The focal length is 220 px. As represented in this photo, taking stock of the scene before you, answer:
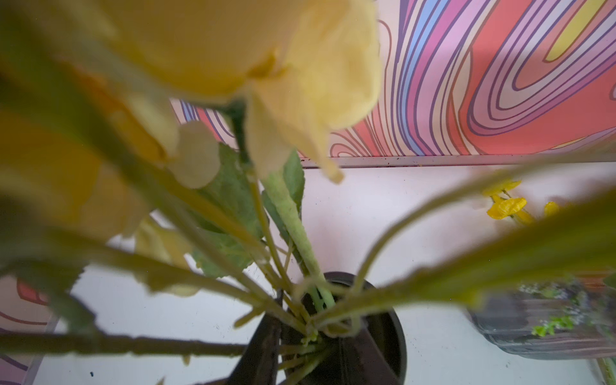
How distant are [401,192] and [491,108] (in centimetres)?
20.1

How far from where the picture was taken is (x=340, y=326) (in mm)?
77

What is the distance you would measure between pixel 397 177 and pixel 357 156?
8.8 centimetres

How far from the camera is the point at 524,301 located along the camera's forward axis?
0.793 ft

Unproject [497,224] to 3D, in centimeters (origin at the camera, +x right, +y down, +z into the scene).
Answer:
(32.8, 5.8, 37.6)

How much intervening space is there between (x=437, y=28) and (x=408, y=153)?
228mm

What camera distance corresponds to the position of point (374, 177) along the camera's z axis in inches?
16.44

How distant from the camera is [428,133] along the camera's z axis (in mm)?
410

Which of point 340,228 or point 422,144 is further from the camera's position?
point 422,144

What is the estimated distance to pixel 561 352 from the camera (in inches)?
8.94

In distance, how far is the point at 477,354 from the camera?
0.959 feet

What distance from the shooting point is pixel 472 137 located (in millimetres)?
424

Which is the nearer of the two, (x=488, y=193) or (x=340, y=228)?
(x=340, y=228)

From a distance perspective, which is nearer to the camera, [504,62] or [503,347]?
[503,347]

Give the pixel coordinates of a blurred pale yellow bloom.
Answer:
(300, 67)

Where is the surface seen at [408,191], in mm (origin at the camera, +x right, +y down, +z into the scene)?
(186, 4, 404)

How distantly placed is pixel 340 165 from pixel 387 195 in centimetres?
10.7

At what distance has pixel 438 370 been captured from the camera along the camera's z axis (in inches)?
11.19
